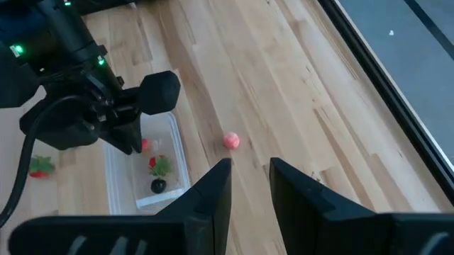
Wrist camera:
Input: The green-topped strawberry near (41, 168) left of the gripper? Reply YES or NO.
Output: YES
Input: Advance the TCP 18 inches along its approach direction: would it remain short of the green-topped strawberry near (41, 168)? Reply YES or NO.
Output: NO
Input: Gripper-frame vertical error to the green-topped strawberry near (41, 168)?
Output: 5.9 inches down
